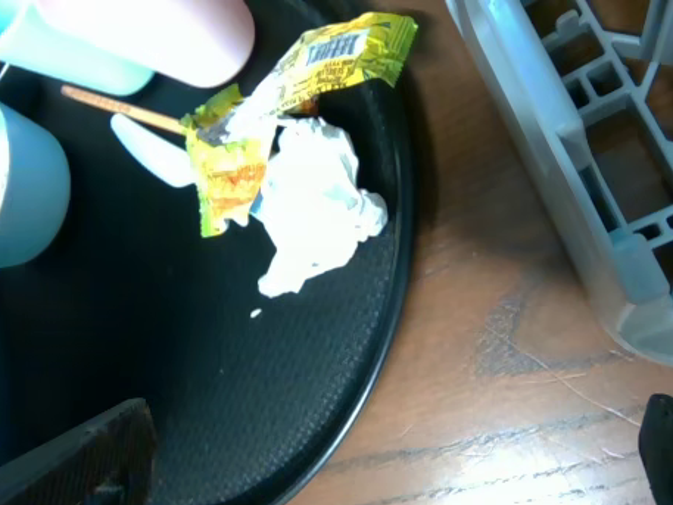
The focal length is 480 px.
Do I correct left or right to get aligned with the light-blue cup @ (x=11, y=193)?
Left!
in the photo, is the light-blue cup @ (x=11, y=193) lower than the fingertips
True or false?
False
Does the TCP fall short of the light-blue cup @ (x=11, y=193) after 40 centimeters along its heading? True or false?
false
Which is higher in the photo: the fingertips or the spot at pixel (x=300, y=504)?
The fingertips
